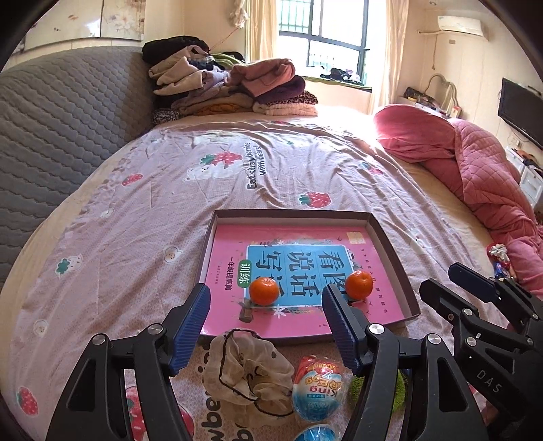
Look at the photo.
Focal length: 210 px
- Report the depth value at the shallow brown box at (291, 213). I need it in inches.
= 15.0
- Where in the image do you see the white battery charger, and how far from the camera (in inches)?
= not found
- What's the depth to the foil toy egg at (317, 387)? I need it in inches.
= 5.9
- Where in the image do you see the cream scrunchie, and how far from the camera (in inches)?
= (243, 369), 6.7 inches
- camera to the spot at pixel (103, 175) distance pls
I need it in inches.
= 20.4
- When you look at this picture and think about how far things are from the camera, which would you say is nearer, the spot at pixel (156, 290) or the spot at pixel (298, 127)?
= spot at pixel (156, 290)
